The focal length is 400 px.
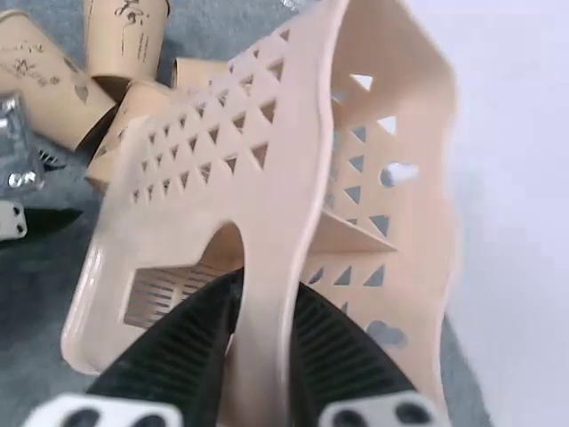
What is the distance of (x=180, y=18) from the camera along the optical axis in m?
0.460

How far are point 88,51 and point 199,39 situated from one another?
149mm

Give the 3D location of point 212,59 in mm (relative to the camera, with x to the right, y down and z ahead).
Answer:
(-90, -181, 465)

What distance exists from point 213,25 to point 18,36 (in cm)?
21.8

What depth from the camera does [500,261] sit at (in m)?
0.458

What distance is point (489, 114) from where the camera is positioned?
0.430 meters

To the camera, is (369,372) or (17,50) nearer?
(369,372)

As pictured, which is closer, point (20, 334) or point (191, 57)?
point (20, 334)

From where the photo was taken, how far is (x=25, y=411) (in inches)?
10.92

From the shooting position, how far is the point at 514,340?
1.541ft

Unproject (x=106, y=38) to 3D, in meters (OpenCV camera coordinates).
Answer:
(-0.159, -0.153, 0.347)

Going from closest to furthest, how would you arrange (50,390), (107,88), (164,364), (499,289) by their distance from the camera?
(164,364) < (50,390) < (107,88) < (499,289)

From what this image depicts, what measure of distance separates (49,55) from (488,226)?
0.471 m

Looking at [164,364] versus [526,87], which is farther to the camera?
[526,87]

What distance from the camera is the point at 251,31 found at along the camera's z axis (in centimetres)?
51.4

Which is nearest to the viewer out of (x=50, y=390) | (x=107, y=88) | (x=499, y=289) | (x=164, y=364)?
(x=164, y=364)

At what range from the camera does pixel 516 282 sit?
450 millimetres

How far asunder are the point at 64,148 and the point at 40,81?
2.27 inches

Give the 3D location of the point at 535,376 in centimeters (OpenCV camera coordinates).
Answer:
(28.2, 18.5, 46.3)

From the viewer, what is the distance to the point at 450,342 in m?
0.497

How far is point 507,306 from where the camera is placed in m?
0.464

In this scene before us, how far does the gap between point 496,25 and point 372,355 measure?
0.425 meters

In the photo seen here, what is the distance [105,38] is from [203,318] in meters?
0.329
